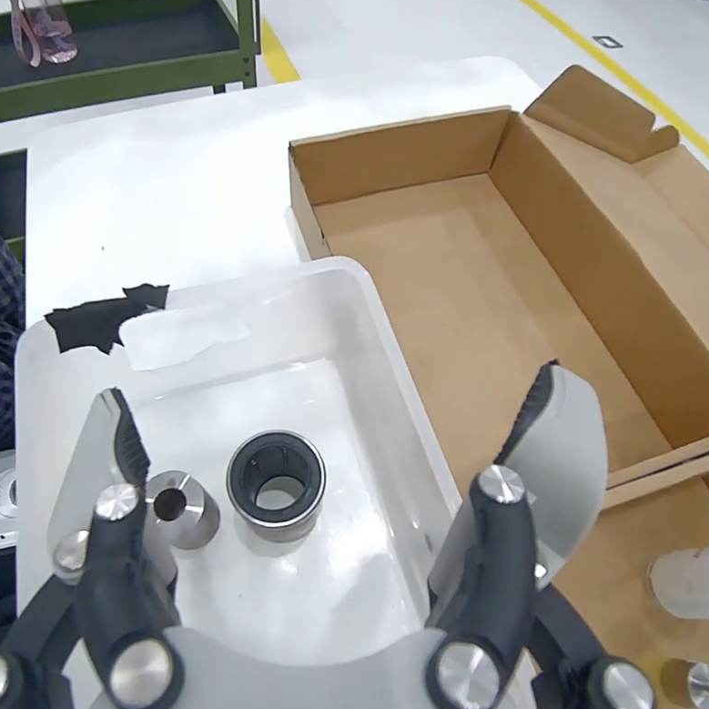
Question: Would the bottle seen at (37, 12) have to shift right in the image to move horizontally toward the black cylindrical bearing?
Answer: Yes.

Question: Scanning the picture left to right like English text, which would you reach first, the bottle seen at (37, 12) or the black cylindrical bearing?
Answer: The bottle.

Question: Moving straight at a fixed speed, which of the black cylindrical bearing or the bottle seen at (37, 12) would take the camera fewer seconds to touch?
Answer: The black cylindrical bearing.

